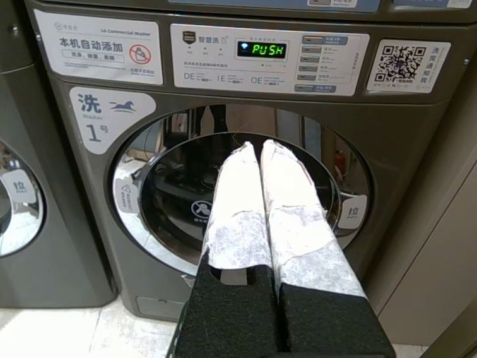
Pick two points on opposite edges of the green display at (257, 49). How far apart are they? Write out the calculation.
True span ≈ 7.1 cm
Edge pixels: (237, 48), (286, 51)
Span in the image = √((286 - 237)² + (51 - 48)²) = 49 px
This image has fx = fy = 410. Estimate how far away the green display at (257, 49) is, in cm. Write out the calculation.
Distance from the camera = focal length × true span / span in the image = 410 × 7.1 / 49 = 59.4 cm
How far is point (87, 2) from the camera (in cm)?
56.6
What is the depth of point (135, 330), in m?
1.26
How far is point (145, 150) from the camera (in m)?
0.76
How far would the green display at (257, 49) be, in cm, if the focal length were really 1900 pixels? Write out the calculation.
Distance from the camera = focal length × true span / span in the image = 1900 × 7.1 / 49 = 275.3 cm
